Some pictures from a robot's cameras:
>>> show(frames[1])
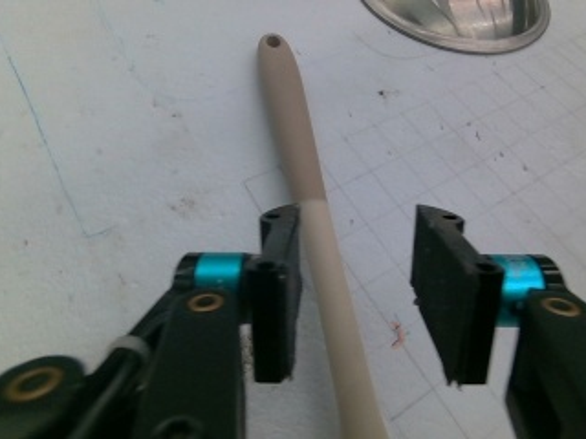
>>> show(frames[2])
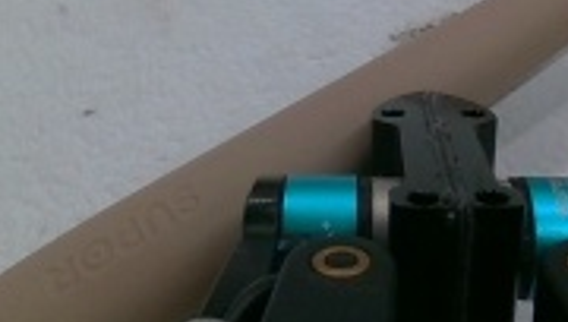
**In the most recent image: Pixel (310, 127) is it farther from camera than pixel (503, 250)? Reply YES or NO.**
YES

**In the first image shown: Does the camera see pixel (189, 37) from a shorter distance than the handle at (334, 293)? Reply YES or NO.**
NO

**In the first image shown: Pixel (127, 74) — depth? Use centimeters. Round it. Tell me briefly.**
22 centimeters.

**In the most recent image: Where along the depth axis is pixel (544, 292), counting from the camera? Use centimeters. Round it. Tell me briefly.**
Roughly 7 centimeters from the viewpoint.

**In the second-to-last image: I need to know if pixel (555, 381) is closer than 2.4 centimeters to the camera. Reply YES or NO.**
NO

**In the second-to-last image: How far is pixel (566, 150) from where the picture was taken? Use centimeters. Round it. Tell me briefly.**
Estimated at 21 centimeters.

